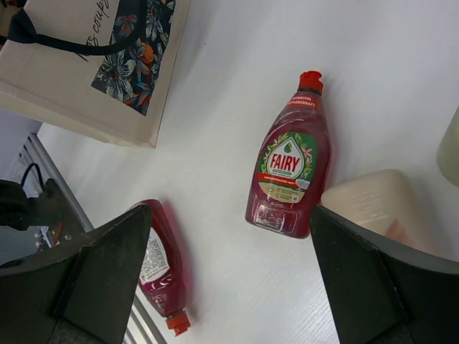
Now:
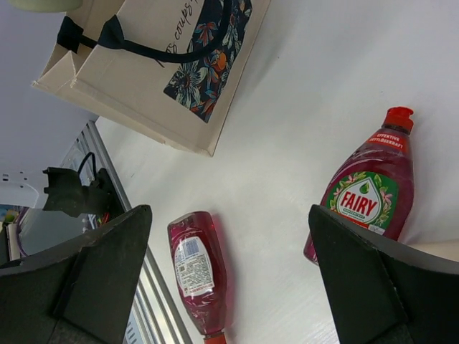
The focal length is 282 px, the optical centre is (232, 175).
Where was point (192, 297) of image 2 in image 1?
[150, 283]
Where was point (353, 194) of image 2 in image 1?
[279, 155]
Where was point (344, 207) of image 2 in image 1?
[273, 168]
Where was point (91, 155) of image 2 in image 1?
[34, 165]
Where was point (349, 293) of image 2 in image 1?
on the gripper
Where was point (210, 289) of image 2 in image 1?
[166, 272]
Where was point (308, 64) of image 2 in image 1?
[232, 47]
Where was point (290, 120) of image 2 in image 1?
[222, 101]
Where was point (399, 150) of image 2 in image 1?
[312, 109]
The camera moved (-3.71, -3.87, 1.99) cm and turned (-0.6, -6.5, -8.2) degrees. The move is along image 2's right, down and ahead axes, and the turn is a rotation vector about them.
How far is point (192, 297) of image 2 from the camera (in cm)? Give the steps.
In image 1: (150, 283)
Lens distortion: small
With the camera's turn undone = (150, 283) rotated by (0.6, 6.5, 8.2) degrees = (170, 266)
Shift in y = 266 - 297 = -31 px
Pixels from centre = 266 - 175 = 91 px
Depth = (focal length × move down - pixels from centre × move ahead) / shift = (282 × (-3.87) - 91 × 1.99) / (-31) = (-1091.34 - 181.09) / (-31) = -1272.43 / (-31) = 41.0 cm
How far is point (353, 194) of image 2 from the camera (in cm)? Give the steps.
In image 1: (279, 155)
Lens distortion: small
With the camera's turn undone = (279, 155) rotated by (0.6, 6.5, 8.2) degrees = (315, 161)
Shift in x = 315 - 353 = -38 px
Pixels from centre = 315 - 232 = 83 px
Depth = (focal length × move right - pixels from centre × move ahead) / shift = (282 × (-3.71) - 83 × 1.99) / (-38) = (-1046.22 - 165.17) / (-38) = -1211.39 / (-38) = 31.9 cm
